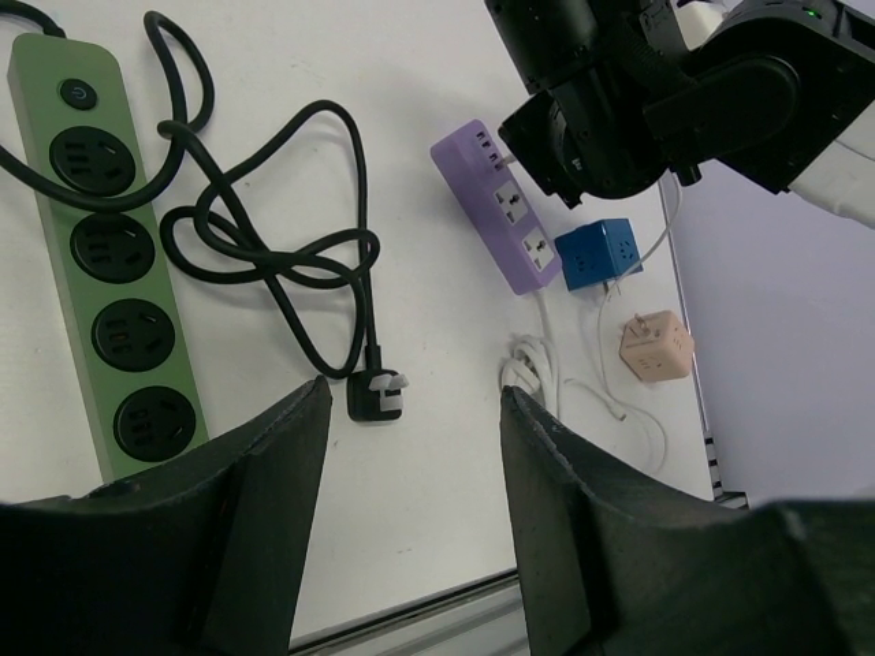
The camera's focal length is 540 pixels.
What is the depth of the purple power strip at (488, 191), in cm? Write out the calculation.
True span ≈ 15.5 cm
Edges: (453, 133), (545, 284)
Span in the image = √((545 − 453)² + (284 − 133)²) = 177 px
Distance from the camera = focal length × true span / span in the image = 540 × 15.5 / 177 = 47.3 cm
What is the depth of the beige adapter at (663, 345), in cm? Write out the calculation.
True span ≈ 8.4 cm
Edges: (619, 352), (694, 341)
Span in the image = √((694 − 619)² + (352 − 341)²) = 76 px
Distance from the camera = focal length × true span / span in the image = 540 × 8.4 / 76 = 59.7 cm
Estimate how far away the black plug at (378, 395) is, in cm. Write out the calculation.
True span ≈ 3.6 cm
Edges: (347, 395), (401, 395)
Span in the image = 401 − 347 = 54 px
Distance from the camera = focal length × true span / span in the image = 540 × 3.6 / 54 = 36.0 cm
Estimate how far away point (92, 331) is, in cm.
25.0
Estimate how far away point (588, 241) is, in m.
0.535
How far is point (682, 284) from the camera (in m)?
0.812
